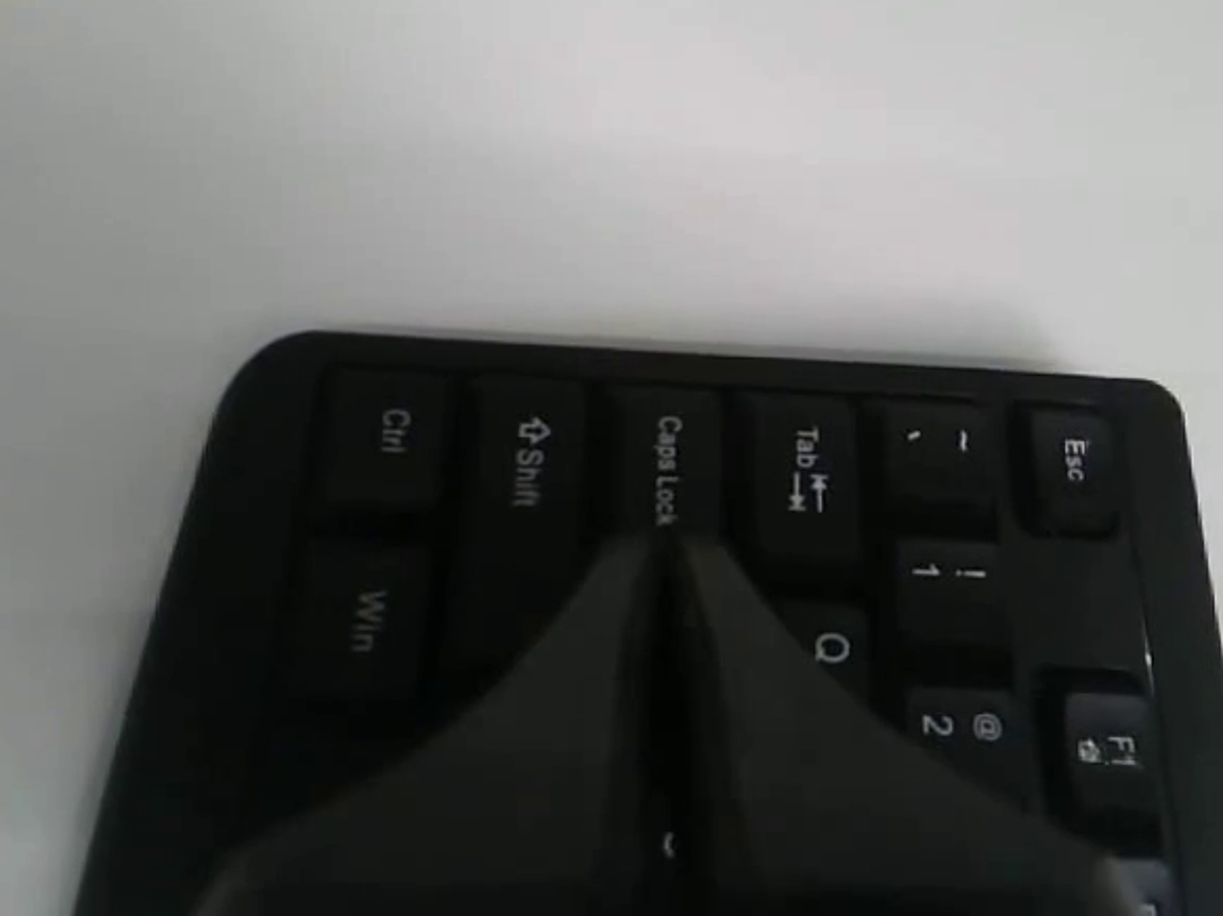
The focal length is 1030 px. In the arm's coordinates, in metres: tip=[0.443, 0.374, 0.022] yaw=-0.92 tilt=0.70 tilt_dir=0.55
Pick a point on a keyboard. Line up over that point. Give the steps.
Keyboard: pixel (971, 538)
Going straight down, the gripper lands at: (636, 675)
Gap right in the image ≈ 0.043 m
Gap up in the image ≈ 0.017 m
Image right, in the arm's axes = (cos(yaw), sin(yaw)) = (cos(-0.92), sin(-0.92)) = (0.606, -0.796)
Image up, in the arm's axes = (-sin(yaw), cos(yaw)) = (0.796, 0.606)
Move = gap right × image right + gap up × image up = 0.043 × (0.606, -0.796) + 0.017 × (0.796, 0.606) = (0.040, -0.024) m
Goal = tip + move = (0.443, 0.374) + (0.040, -0.024) = (0.483, 0.350) m
Distance to move = √(0.040² + (-0.024)²) = 0.047 m
Lined up before the move (within 0.02 m)? 0.047 ≥ 0.02, so no
